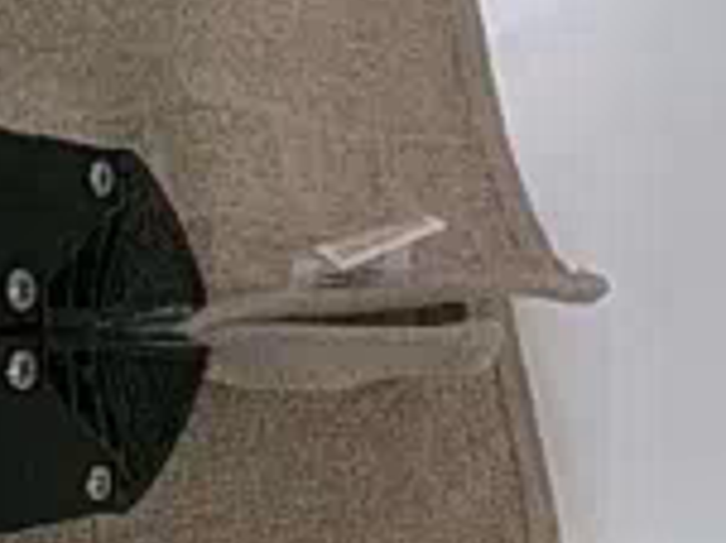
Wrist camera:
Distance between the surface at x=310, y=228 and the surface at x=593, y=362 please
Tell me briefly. Estimated: 9.5 cm.
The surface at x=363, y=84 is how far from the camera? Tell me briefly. Approximately 31.8 cm.
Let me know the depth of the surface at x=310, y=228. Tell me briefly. Estimated at 29.2 cm.
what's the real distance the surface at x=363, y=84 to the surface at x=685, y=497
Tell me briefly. Close to 15.9 cm.
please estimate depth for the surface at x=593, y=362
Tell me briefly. Looks like 31.3 cm.
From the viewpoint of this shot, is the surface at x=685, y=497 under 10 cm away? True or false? false
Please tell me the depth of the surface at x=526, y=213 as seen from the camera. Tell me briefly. Around 31.5 cm.
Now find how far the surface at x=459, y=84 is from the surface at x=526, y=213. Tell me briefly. Best guess: 4.8 cm.
